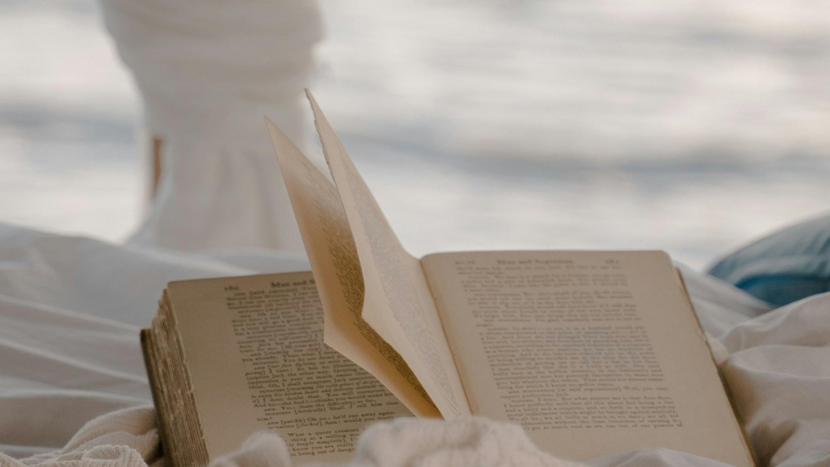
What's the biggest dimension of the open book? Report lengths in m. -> 0.256 m
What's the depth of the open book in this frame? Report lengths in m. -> 1.031 m
